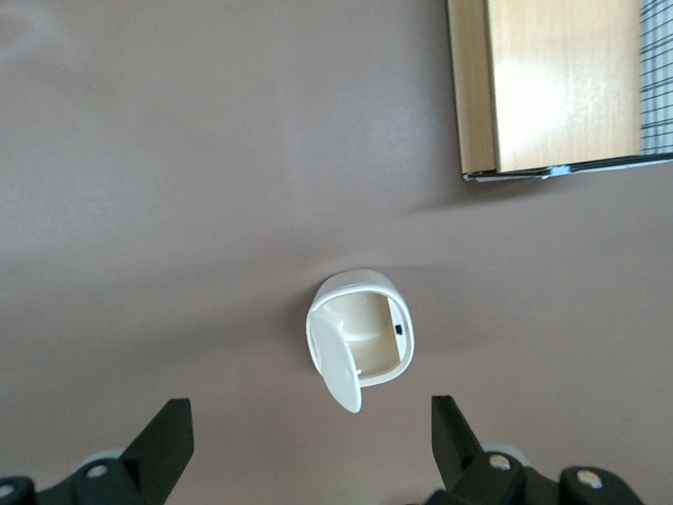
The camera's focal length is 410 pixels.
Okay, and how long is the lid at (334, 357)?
11.4 centimeters.
